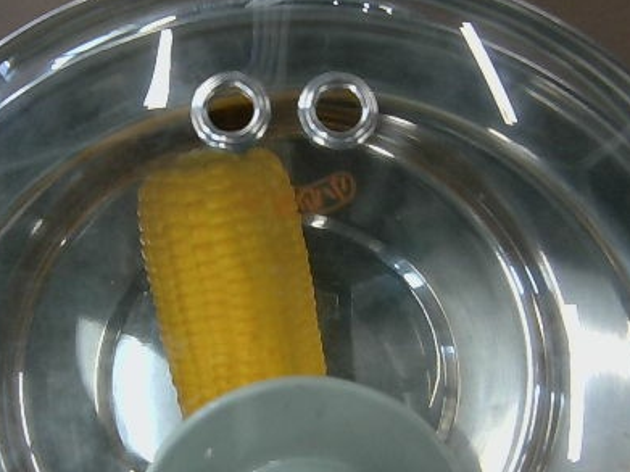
Determine whether point column 611, row 131 or point column 406, row 326 is closer to the camera. Answer: point column 611, row 131
Between point column 136, row 276 and point column 611, row 131, how far is it? Answer: 16.2 centimetres
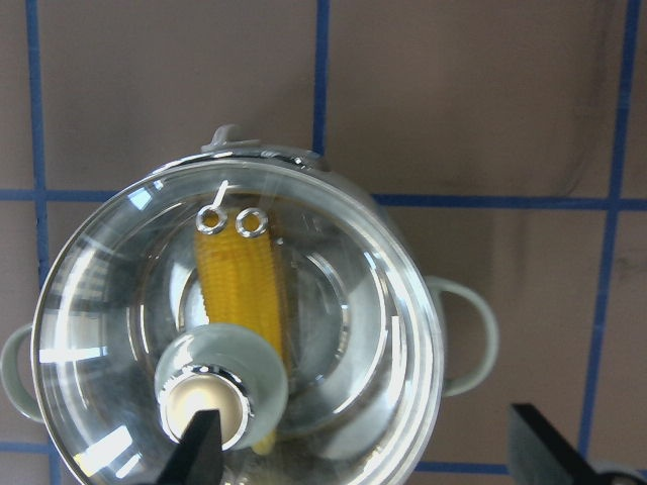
Determine whether point column 259, row 110 or point column 271, row 249 is closer to the camera. Answer: point column 271, row 249
Between point column 73, row 354 and point column 259, row 110, how far is it? Answer: 22.5 centimetres
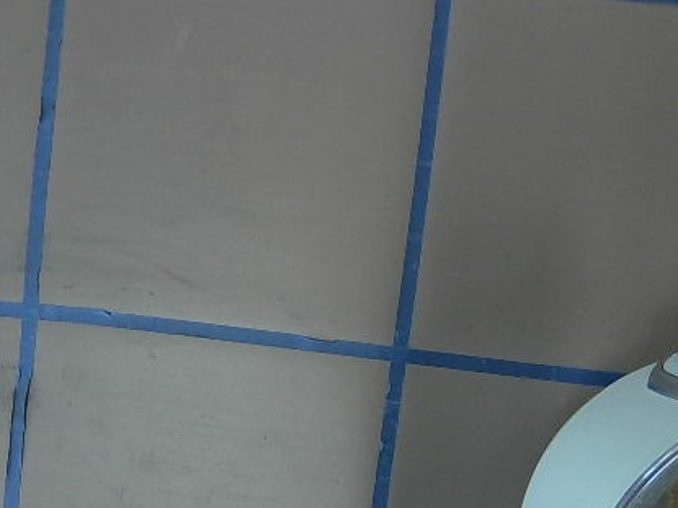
Between point column 59, row 365 and point column 247, row 141, how far is it? Answer: 18.9 centimetres
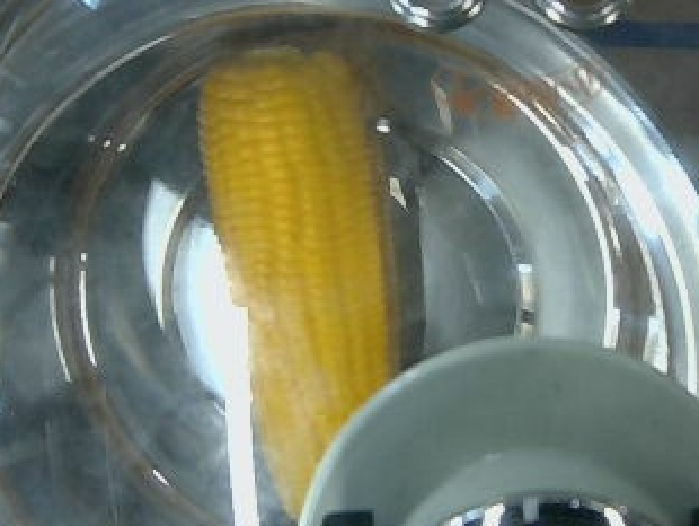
Between point column 373, row 509 and point column 276, row 332, how far is it? Answer: 13.0 centimetres
